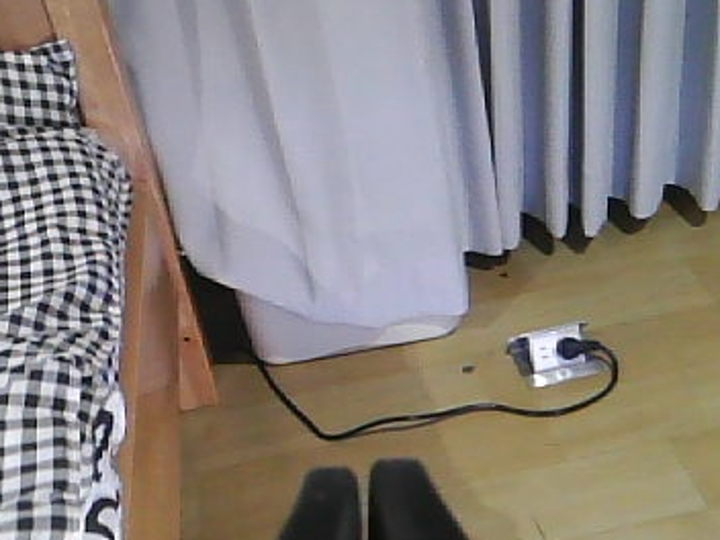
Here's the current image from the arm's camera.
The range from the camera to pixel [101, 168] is 115cm.
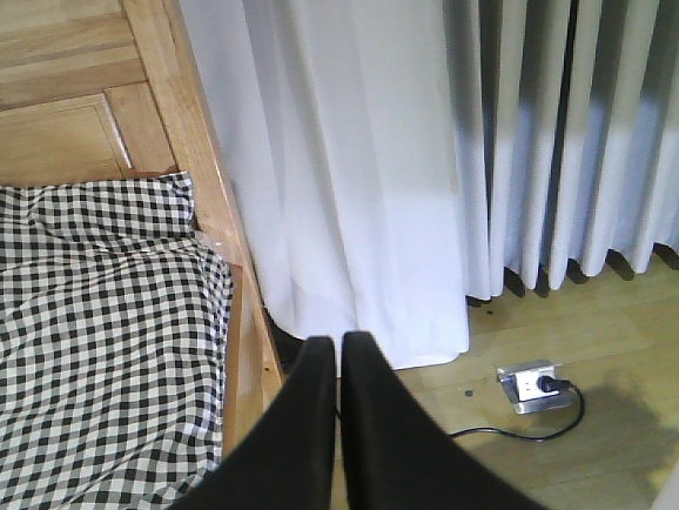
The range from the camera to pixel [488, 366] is 131cm.
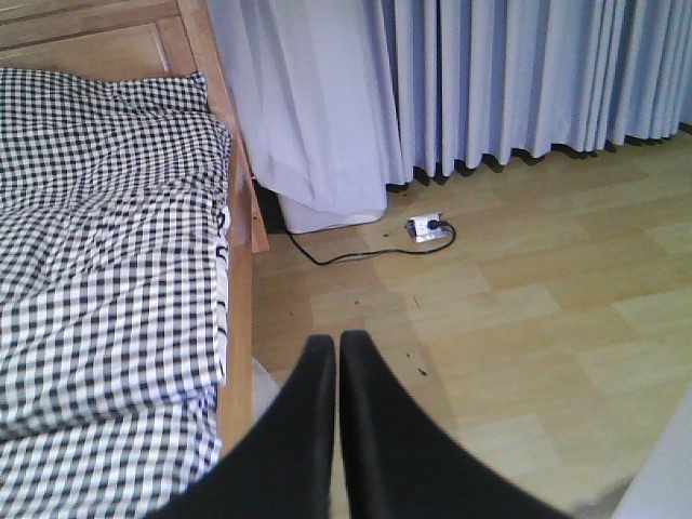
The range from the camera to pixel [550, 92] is 183cm.
